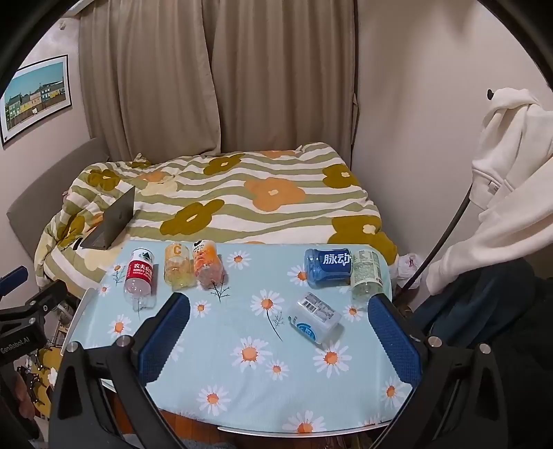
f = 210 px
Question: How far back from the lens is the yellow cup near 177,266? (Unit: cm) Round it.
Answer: about 39 centimeters

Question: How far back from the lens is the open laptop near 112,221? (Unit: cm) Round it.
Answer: about 75 centimeters

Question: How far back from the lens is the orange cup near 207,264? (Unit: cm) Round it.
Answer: about 39 centimeters

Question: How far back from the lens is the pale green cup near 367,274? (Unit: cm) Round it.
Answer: about 36 centimeters

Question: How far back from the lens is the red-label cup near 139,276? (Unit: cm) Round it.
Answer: about 36 centimeters

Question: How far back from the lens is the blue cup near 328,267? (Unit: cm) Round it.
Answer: about 38 centimeters

